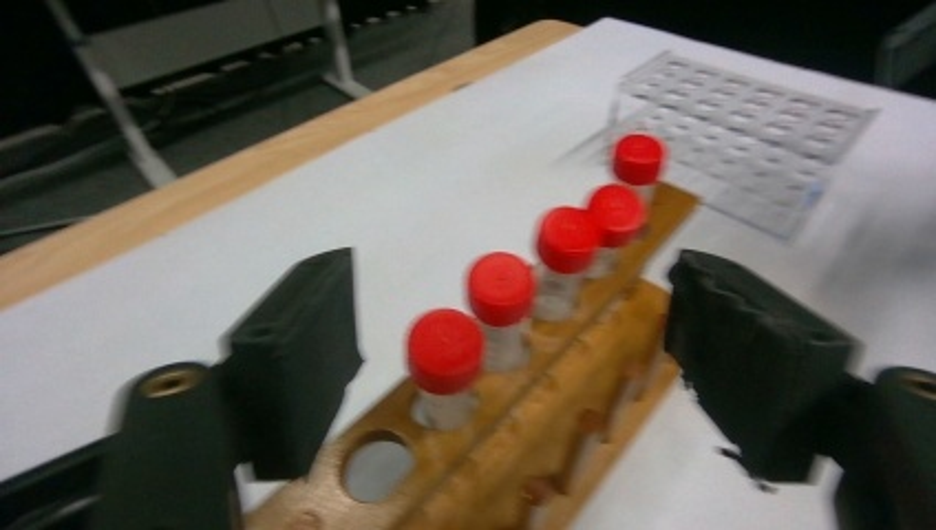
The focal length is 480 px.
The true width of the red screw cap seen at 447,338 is 2 cm.
